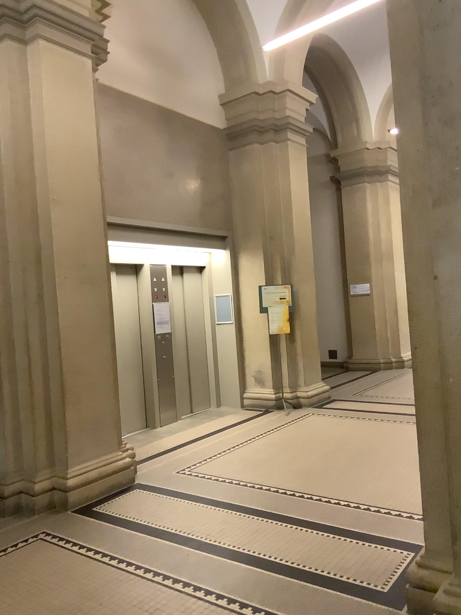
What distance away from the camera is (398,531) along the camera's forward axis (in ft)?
10.9

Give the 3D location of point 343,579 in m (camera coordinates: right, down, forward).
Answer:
(0.63, 1.53, 2.81)

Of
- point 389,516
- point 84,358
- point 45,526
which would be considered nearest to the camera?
point 389,516

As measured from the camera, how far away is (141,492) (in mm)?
4355

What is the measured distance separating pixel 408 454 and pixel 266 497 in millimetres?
1547

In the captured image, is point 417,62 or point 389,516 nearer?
point 417,62

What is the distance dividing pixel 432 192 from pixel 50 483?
3.63 meters

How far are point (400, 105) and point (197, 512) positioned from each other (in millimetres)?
3094

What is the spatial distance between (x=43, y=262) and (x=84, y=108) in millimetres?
1537

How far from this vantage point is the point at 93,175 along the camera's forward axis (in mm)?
4734

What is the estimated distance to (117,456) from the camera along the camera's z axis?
4.63 m

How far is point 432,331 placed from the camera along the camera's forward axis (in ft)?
7.95

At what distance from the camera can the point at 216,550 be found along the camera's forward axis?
3.26m

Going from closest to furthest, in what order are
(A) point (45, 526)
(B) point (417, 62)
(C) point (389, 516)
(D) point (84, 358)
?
(B) point (417, 62)
(C) point (389, 516)
(A) point (45, 526)
(D) point (84, 358)

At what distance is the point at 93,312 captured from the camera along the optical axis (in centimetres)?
461

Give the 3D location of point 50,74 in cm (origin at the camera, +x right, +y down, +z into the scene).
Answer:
(-153, -193, 437)

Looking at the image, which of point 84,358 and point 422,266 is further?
point 84,358

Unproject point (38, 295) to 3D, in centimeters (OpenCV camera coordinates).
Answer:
(-161, -4, 432)

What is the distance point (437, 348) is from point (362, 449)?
2867 mm

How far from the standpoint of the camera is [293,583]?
9.22 ft

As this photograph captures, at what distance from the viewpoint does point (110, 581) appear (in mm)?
2975

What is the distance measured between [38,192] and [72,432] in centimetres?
206
